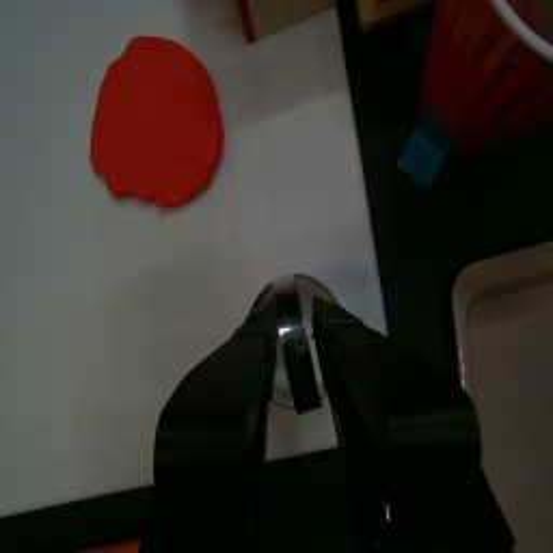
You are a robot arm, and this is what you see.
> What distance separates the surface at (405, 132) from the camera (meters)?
0.235 m
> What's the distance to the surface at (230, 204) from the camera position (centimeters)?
23.6 cm
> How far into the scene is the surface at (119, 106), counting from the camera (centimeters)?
24.0 cm
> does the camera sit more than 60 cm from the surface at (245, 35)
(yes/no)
no
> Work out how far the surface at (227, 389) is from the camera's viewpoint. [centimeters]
8.2 cm
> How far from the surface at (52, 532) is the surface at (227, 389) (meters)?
0.231 m
